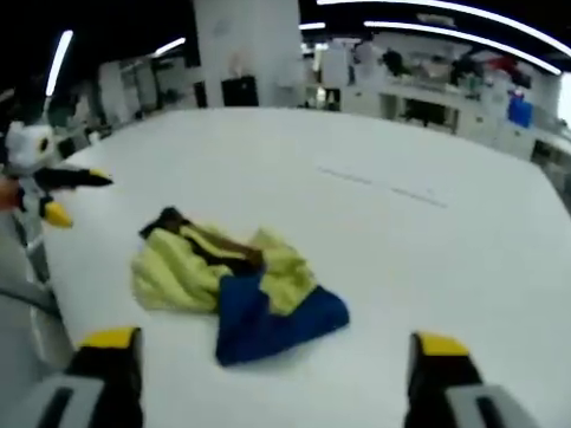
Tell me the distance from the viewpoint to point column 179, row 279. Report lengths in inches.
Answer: 10.9 in
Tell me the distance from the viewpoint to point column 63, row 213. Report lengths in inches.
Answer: 8.5 in
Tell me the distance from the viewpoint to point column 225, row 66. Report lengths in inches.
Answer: 100.9 in
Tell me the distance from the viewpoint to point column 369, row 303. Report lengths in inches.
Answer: 10.5 in
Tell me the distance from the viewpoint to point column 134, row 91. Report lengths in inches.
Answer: 170.7 in
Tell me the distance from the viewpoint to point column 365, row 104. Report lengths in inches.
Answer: 83.1 in
